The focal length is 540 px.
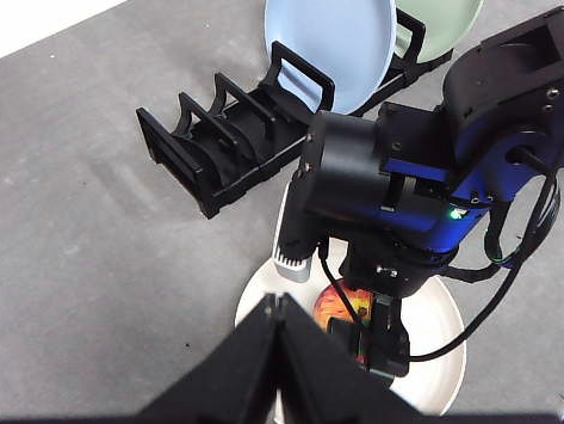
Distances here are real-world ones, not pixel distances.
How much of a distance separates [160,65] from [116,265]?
32.2 cm

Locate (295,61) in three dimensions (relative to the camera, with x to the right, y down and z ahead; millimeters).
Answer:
(15, -176, 630)

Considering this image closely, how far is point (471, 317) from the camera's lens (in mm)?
513

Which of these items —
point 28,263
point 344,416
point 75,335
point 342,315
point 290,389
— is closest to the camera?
point 344,416

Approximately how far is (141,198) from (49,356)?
0.191 meters

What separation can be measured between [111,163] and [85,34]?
27.1cm

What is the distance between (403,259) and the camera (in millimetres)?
342

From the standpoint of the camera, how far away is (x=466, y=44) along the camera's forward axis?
0.752m

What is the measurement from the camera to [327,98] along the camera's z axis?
2.021ft

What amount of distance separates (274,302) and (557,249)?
0.513m

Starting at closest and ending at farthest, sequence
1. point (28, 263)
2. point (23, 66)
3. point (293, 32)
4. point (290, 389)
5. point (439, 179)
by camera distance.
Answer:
point (290, 389) < point (439, 179) < point (28, 263) < point (293, 32) < point (23, 66)

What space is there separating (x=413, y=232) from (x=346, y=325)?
0.341ft

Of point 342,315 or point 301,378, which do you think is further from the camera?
point 342,315

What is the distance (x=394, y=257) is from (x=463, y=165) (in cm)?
8.9

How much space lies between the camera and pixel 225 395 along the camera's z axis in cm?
8.4

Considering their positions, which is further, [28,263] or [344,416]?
[28,263]

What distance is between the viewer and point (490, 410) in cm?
46.3

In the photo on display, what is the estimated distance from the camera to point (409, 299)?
20.24 inches

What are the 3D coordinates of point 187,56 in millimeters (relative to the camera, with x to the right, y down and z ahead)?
(-133, -218, 758)

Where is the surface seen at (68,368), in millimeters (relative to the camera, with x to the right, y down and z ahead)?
(-194, 142, 495)

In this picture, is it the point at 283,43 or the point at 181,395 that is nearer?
the point at 181,395

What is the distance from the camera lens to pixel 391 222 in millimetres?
314

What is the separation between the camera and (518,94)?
0.240 metres
